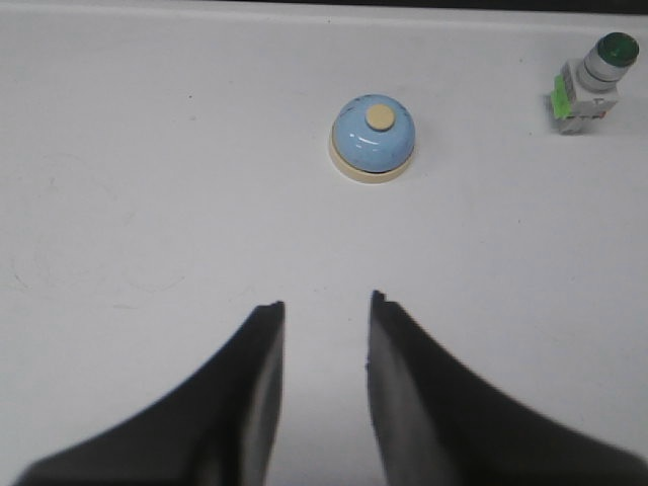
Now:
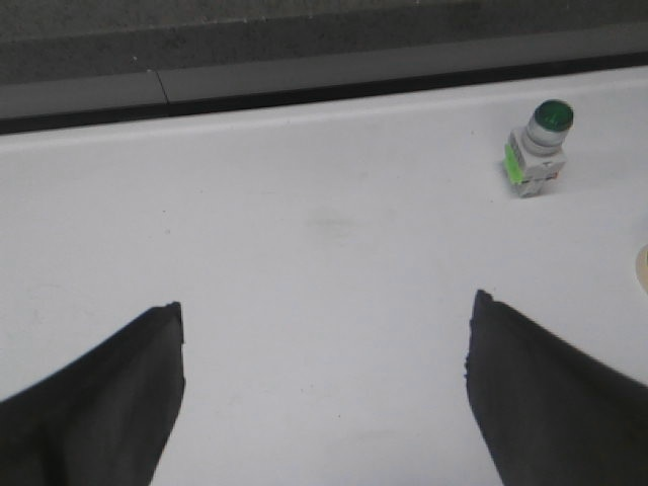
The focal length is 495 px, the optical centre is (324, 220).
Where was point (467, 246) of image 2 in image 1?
[498, 177]
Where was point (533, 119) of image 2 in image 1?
[594, 51]
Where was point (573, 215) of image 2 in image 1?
[610, 159]
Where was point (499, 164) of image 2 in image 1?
[545, 97]
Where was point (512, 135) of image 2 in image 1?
[567, 66]
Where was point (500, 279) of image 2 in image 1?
[526, 214]
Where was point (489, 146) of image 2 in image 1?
[536, 77]
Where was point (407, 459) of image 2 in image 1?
hidden
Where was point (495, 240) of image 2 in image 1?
[527, 174]
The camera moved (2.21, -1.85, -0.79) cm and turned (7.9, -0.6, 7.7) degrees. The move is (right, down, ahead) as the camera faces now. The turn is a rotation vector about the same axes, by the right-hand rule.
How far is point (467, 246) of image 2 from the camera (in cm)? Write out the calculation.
Same point in image 1: (498, 177)
Lens distortion: small
Corrected for the turn = (498, 177) rotated by (-7.9, 0.6, -7.7) degrees = (500, 222)
Parallax in x = 500 − 467 = 33 px
Pixels from centre = 500 − 324 = 176 px
Depth = (focal length × move right − pixels from centre × move ahead) / parallax = (495 × 2.21 − 176 × (-0.79)) / 33 = (1093.95 − (-139.04)) / 33 = 1232.99 / 33 = 37.4 cm
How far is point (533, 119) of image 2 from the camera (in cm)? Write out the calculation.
Same point in image 1: (594, 51)
Lens distortion: small
Corrected for the turn = (594, 51) rotated by (-7.9, 0.6, -7.7) degrees = (570, 90)
Parallax in x = 570 − 533 = 37 px
Pixels from centre = 570 − 324 = 246 px
Depth = (focal length × move right − pixels from centre × move ahead) / parallax = (495 × 2.21 − 246 × (-0.79)) / 37 = (1093.95 − (-194.34)) / 37 = 1288.29 / 37 = 34.8 cm
